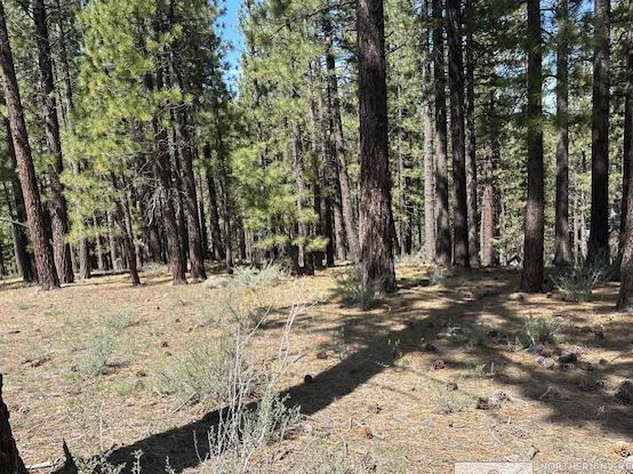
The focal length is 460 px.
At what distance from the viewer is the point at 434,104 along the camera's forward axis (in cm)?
1368

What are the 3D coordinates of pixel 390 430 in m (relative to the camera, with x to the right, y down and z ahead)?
(0.59, 1.55, 3.65)

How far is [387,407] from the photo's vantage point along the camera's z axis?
4.06 meters

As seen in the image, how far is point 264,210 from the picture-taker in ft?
40.5

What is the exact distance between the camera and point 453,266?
1236cm

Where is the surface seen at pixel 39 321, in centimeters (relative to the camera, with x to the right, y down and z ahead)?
(-515, 157, 845)

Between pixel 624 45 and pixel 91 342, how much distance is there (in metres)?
12.9

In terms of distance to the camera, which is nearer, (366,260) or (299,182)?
(366,260)

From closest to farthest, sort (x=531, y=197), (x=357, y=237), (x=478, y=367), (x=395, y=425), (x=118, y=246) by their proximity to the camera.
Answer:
(x=395, y=425), (x=478, y=367), (x=531, y=197), (x=357, y=237), (x=118, y=246)

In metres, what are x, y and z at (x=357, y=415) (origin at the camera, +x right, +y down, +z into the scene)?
(0.35, 1.52, 3.89)

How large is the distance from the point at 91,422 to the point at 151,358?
1834mm

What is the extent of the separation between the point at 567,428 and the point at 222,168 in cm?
1614

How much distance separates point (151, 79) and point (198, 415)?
33.7ft

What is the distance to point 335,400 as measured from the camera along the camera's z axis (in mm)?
4176

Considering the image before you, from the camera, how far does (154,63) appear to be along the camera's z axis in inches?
447

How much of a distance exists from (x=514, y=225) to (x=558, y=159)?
23138 mm

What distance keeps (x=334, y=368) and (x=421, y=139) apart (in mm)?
20267

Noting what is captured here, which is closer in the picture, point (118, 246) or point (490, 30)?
point (490, 30)

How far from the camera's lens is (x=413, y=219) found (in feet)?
94.5

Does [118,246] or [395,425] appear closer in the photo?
[395,425]

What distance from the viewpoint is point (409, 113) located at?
73.7 feet

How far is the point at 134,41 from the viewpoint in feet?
36.0

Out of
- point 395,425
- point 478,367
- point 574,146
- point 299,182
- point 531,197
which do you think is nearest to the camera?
point 395,425
